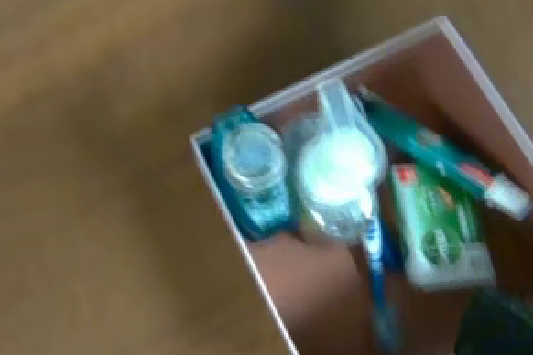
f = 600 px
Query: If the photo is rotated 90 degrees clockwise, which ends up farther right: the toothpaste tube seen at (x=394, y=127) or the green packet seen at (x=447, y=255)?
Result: The toothpaste tube
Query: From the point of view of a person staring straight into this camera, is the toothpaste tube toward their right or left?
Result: Left
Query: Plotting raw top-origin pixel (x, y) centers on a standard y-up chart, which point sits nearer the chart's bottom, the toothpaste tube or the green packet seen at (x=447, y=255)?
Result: The toothpaste tube
